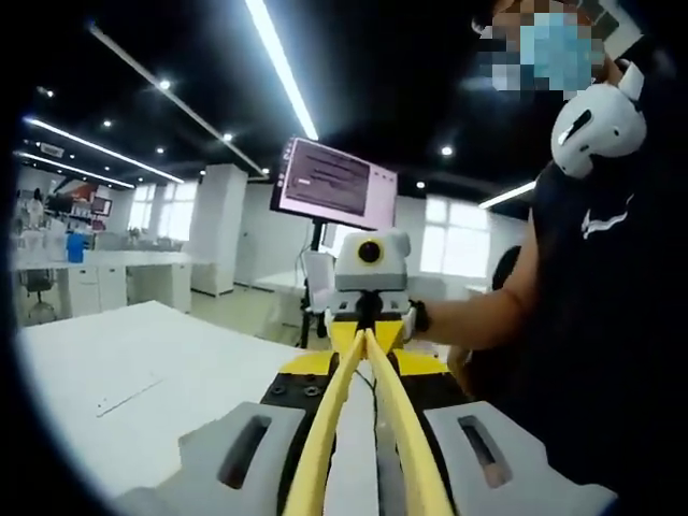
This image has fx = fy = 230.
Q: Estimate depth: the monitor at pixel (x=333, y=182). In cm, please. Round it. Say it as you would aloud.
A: Ninety-five centimetres
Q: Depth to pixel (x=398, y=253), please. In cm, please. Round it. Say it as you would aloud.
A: Twenty-four centimetres
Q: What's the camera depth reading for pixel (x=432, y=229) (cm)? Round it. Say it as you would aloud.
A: Four hundred sixty-eight centimetres
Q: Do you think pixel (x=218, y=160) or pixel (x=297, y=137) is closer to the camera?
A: Pixel (x=297, y=137)
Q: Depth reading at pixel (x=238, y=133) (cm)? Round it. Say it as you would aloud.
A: Three hundred centimetres
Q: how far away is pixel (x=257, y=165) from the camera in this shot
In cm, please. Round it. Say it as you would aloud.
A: Three hundred ninety-eight centimetres
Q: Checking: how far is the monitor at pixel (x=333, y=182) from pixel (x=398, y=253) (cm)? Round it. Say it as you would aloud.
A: Eighty centimetres
